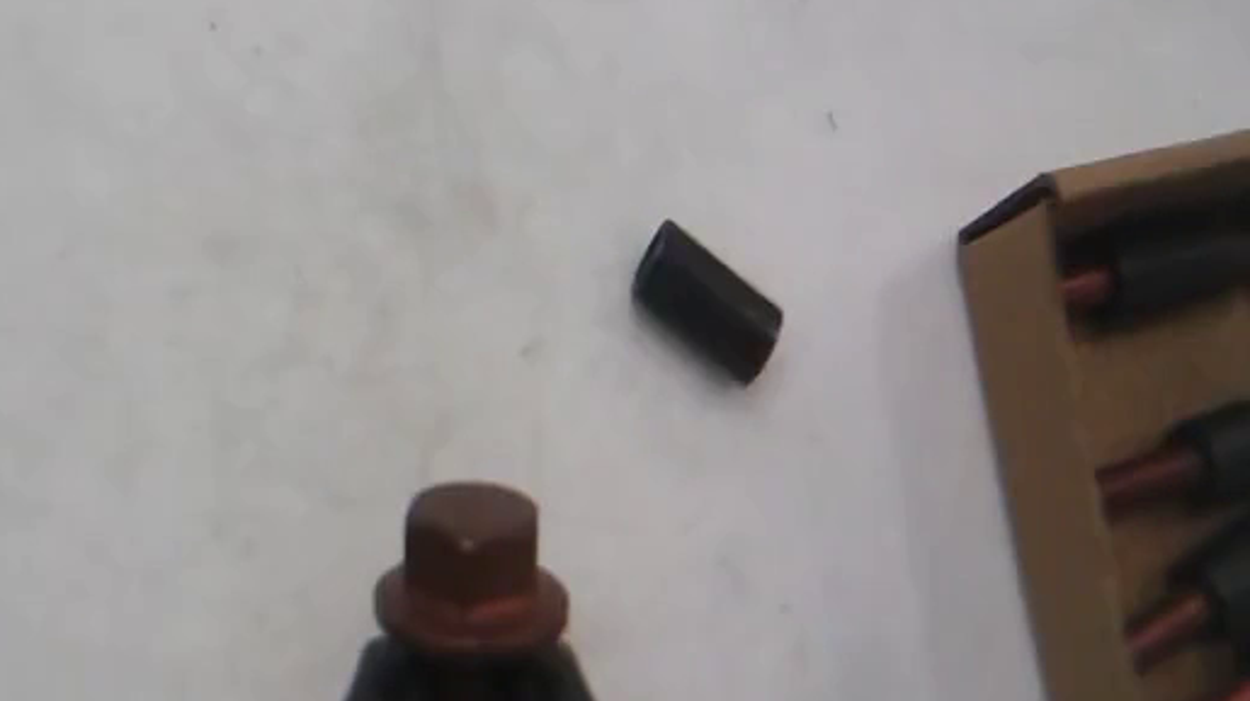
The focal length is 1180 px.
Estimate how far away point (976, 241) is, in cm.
27.3
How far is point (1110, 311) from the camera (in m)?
0.273
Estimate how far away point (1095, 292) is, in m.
0.270
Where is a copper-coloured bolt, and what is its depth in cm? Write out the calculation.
Pixel: (467, 561)
Opposite edges: (472, 483), (472, 656)
Size in the image = 656 - 483 = 173 px
Real size ≈ 1.6 cm
Distance from the camera = focal length * real size / size in the image = 1180 * 1.6 / 173 = 10.9 cm
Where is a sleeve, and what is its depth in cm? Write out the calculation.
Pixel: (707, 301)
Opposite edges: (644, 257), (768, 355)
Size in the image = sqrt((768 - 644)^2 + (355 - 257)^2) = 158 px
Real size ≈ 3.5 cm
Distance from the camera = focal length * real size / size in the image = 1180 * 3.5 / 158 = 26.1 cm
